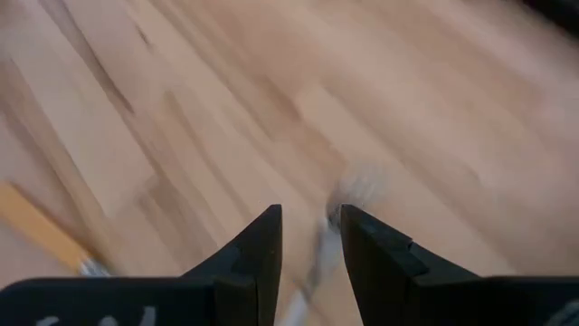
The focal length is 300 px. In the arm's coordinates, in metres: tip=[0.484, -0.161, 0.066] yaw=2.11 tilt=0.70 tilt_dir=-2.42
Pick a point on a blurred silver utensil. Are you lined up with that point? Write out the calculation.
Blurred silver utensil: at (353, 194)
Spot straight below the gripper: (322, 234)
Error right in the image ≈ 0.018 m
Error up in the image ≈ 0.023 m
Image right, in the arm's axes = (cos(yaw), sin(yaw)) = (cos(2.11), sin(2.11)) = (-0.513, 0.858)
Image up, in the arm's axes = (-sin(yaw), cos(yaw)) = (-0.858, -0.513)
Move = error right * image right + error up * image up = 0.018 * (-0.513, 0.858) + 0.023 * (-0.858, -0.513) = (-0.029, 0.004) m
Goal = tip + move = (0.484, -0.161) + (-0.029, 0.004) = (0.455, -0.157) m
Distance to move = sqrt((-0.029)^2 + 0.004^2) = 0.029 m
Lined up (within 0.02 m)? 0.029 >= 0.02, so no
